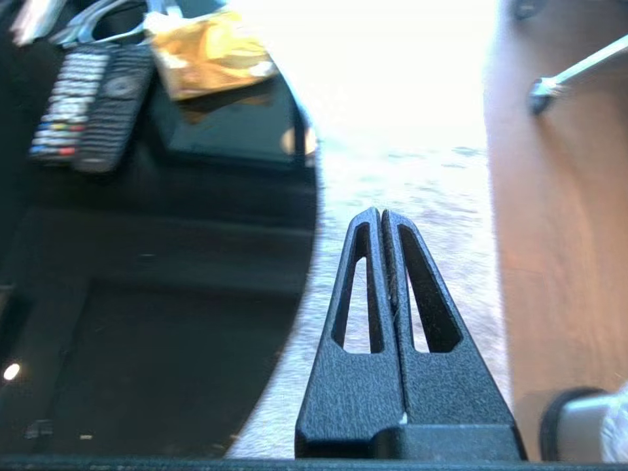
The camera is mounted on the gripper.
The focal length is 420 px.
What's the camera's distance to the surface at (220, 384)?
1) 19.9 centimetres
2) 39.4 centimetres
2
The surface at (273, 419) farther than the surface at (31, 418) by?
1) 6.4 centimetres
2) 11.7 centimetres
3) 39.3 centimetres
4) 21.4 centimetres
3
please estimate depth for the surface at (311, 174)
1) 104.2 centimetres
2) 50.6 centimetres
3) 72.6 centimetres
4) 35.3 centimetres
2
